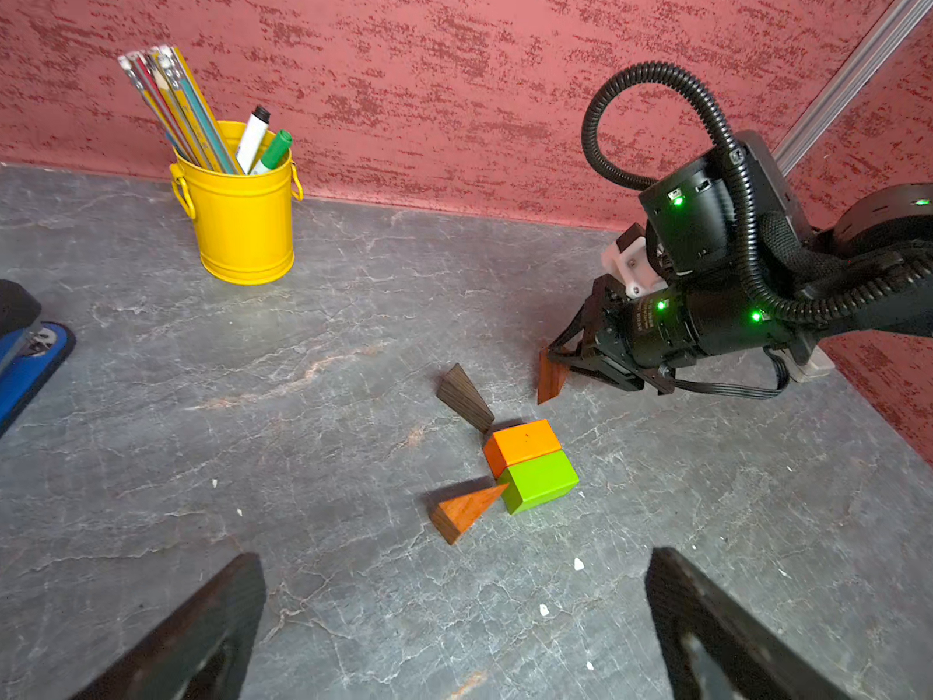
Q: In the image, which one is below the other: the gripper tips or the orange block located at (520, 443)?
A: the gripper tips
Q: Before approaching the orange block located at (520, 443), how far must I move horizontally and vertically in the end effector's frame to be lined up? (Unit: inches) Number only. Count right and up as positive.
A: (2.2, -5.5)
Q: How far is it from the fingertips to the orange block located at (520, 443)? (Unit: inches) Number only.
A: 10.2
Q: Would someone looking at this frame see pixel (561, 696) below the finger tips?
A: yes
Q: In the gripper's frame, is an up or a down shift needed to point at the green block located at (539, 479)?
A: down
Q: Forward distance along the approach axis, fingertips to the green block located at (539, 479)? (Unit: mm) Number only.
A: 185
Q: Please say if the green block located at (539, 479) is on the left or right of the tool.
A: right
